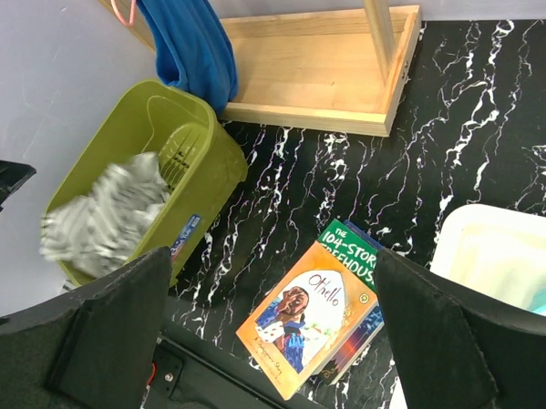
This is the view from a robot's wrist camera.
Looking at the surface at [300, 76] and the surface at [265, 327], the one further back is the surface at [300, 76].
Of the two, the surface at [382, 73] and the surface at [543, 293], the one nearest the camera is the surface at [543, 293].
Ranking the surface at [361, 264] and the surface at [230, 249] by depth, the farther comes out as the surface at [230, 249].
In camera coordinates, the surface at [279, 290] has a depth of 561 mm.
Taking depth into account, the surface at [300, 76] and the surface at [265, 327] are 504 mm apart.
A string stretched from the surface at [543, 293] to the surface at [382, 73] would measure 484 mm.
